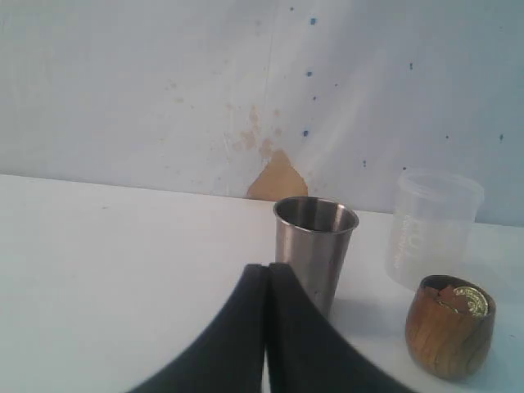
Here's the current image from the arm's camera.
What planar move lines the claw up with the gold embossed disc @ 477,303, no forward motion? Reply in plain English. For a straight-on approach to the gold embossed disc @ 477,303, shift the end effector 201 millimetres right and 171 millimetres down.
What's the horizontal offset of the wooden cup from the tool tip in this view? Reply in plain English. The arm's lateral step to align the jaws with the wooden cup is 170 millimetres right.
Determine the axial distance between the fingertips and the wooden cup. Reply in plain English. The remaining forward travel before the fingers are even with the wooden cup is 197 millimetres.
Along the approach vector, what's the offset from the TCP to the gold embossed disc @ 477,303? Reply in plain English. To be level with the gold embossed disc @ 477,303, the gripper must still advance 214 millimetres.
